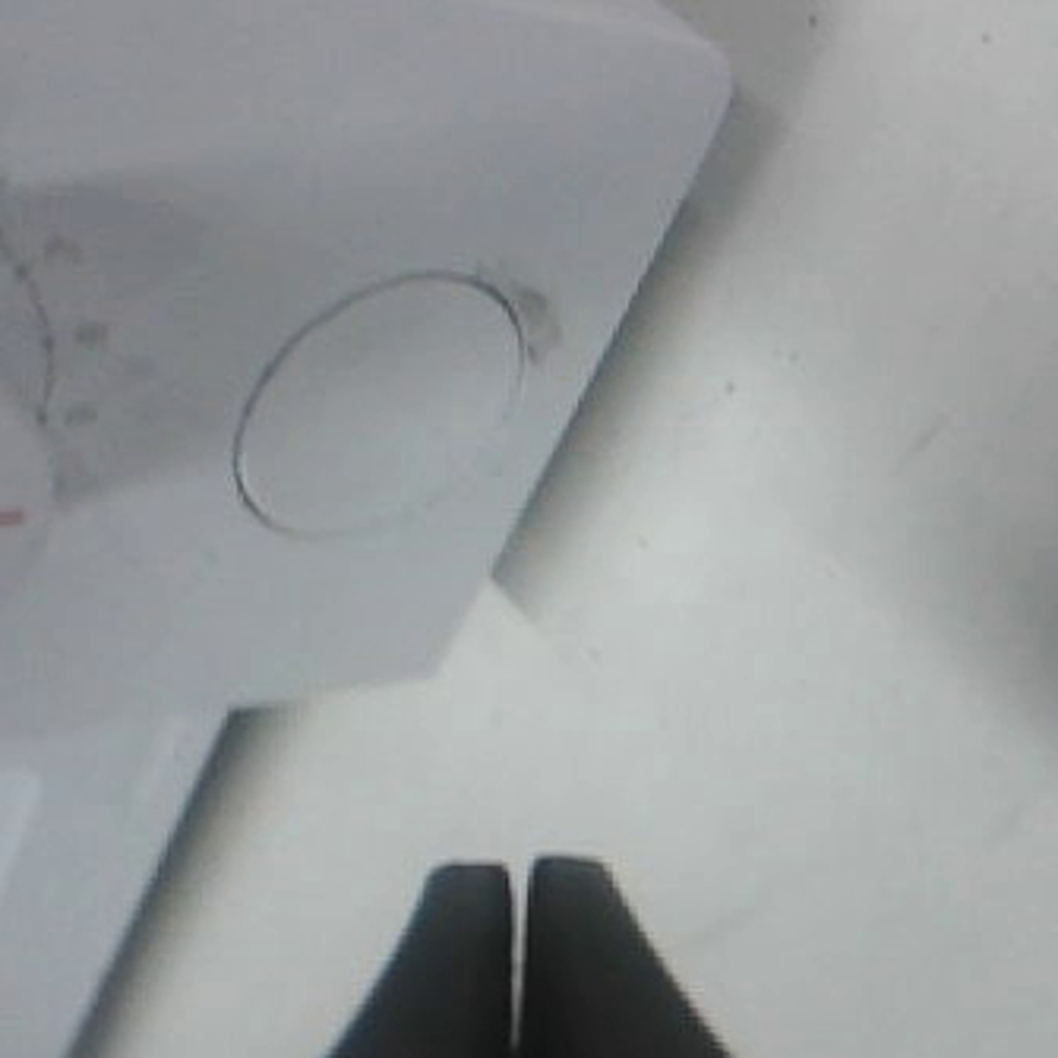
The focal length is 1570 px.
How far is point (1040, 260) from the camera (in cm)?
16.0
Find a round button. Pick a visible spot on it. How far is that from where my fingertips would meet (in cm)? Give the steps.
Where the fingertips would meet: at (504, 979), depth ≈ 12.0 cm
Round button: at (386, 399), depth ≈ 16.7 cm
Ahead = object depth − fingertip depth = 16.7 − 12.0 = 4.7 cm
Right of the fingertips ≈ -1.2 cm
Down from the fingertips ≈ -4.9 cm
Distance = √(ahead² + right² + down²) = √(4.7² + (-1.2)² + (-4.9)²) = 6.9 cm
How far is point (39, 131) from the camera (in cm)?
12.4
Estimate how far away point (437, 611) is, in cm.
20.0
